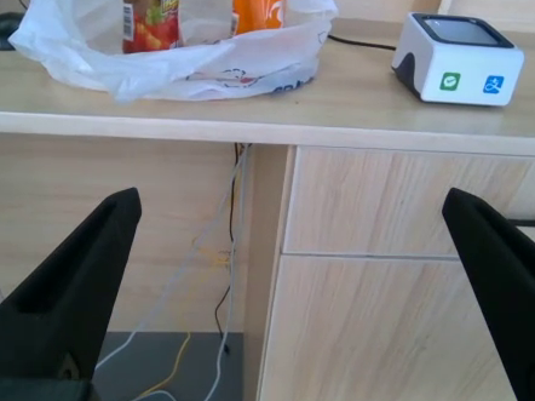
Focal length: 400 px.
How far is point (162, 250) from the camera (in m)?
1.04
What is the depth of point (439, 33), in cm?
39.9
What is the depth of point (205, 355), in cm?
117.8
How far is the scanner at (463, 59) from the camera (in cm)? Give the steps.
Real size ≈ 13.0 cm
Edges: (394, 55), (523, 64)
Size in the image = sqrt((523 - 394)^2 + (64 - 55)^2) = 129 px
Distance from the camera = focal length * real size / size in the image = 400 * 13.0 / 129 = 40.3 cm
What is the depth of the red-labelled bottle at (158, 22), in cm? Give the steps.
Real size ≈ 5.3 cm
Edges: (124, 22), (178, 22)
Size in the image = 178 - 124 = 54 px
Distance from the camera = focal length * real size / size in the image = 400 * 5.3 / 54 = 39.3 cm
